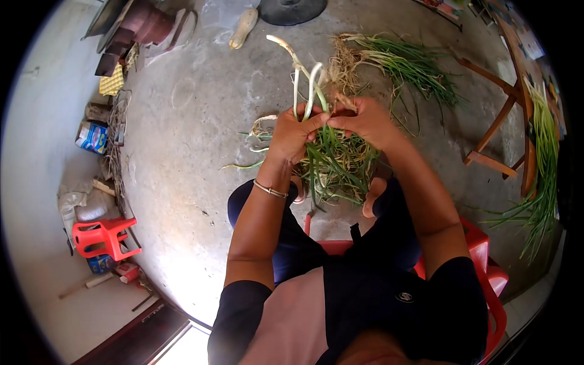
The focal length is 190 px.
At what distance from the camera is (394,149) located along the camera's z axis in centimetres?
25.0

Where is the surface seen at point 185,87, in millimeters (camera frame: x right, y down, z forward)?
(-638, -591, 944)

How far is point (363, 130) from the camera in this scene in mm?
266

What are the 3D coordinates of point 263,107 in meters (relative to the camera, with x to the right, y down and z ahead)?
(-0.107, -0.348, 0.823)

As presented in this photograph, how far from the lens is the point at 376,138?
0.848 feet

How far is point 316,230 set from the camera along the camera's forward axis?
84.5 centimetres

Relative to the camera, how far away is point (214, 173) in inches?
37.54

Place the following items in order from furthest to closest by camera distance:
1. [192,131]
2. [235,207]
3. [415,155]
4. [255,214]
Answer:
[192,131] → [235,207] → [255,214] → [415,155]

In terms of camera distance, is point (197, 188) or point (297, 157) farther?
point (197, 188)

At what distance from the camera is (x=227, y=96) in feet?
2.853

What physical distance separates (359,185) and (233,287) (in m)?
0.668

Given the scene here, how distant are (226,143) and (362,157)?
65.4cm

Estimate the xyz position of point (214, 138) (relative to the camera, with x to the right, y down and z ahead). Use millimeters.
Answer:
(-379, -230, 919)

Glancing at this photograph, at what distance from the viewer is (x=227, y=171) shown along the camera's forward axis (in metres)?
0.921

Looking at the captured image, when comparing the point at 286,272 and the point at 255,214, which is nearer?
the point at 255,214

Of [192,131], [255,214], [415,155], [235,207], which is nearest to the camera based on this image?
[415,155]

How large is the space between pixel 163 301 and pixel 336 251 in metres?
1.996

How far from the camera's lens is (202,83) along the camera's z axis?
0.910m

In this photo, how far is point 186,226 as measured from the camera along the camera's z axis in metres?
1.062

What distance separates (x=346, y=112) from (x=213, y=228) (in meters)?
0.960

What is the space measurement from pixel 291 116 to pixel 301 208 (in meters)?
0.602

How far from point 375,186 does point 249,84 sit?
76.1 centimetres
